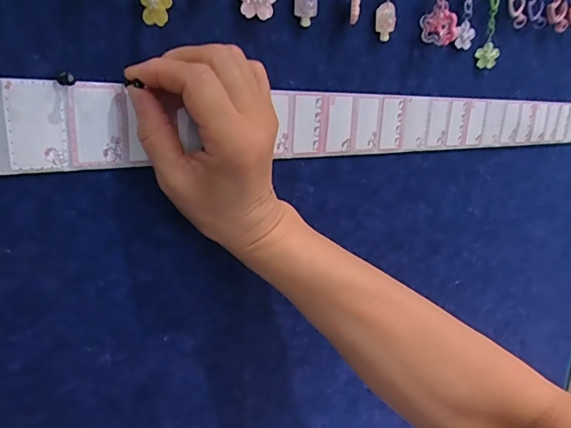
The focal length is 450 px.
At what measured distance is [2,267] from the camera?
25.9cm

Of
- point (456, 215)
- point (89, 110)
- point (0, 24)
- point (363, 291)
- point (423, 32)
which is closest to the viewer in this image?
point (0, 24)

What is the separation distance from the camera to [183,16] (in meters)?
0.289

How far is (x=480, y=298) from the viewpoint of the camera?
57.9cm

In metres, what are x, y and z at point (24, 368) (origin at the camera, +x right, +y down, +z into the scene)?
(-0.161, 0.096, 0.277)

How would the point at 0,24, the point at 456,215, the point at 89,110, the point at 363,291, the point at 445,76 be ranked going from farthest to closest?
the point at 456,215 → the point at 445,76 → the point at 363,291 → the point at 89,110 → the point at 0,24

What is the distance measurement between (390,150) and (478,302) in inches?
10.82

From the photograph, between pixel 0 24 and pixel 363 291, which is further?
pixel 363 291

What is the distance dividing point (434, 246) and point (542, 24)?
0.282m

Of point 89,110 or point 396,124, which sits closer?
point 89,110

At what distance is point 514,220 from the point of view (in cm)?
59.8

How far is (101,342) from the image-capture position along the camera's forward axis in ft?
0.994

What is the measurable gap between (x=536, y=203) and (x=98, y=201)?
0.571 metres

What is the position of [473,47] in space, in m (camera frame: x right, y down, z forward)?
(0.189, -0.167, 0.460)

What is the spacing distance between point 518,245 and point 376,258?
285 mm

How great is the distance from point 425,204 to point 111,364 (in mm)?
333

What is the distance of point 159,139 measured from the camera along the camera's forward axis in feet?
0.872

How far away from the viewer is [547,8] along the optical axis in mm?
507

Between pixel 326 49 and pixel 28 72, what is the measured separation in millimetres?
214

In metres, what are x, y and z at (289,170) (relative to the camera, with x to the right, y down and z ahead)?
(0.003, -0.035, 0.364)

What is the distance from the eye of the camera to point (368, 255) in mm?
438

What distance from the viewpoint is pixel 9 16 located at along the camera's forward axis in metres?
0.236
